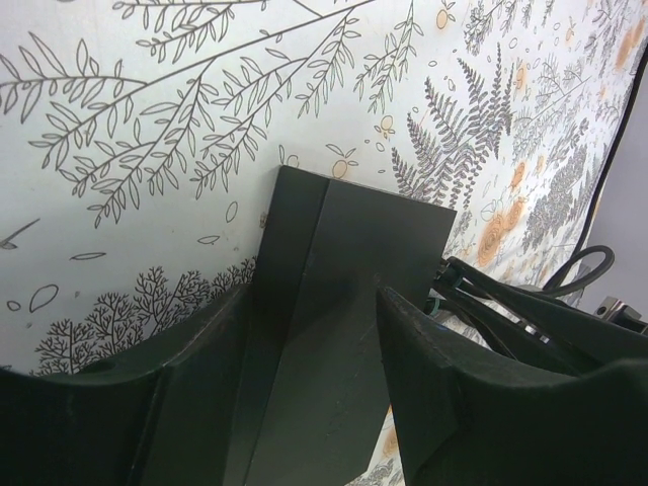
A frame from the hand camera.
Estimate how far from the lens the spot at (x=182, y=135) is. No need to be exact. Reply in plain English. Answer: That's 12 centimeters.
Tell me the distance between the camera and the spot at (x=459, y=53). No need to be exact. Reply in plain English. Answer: Its depth is about 20 centimeters.
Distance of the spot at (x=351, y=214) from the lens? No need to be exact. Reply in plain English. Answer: Approximately 14 centimeters.
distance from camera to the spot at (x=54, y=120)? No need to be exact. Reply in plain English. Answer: It's roughly 9 centimeters from the lens.
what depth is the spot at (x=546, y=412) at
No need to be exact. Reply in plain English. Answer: Its depth is about 5 centimeters.
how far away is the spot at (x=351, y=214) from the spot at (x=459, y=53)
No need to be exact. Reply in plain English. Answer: It's about 12 centimeters.
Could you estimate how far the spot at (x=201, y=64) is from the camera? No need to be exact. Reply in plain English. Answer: 11 centimeters.
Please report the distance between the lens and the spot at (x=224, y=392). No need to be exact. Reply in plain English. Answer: Estimated at 11 centimeters.
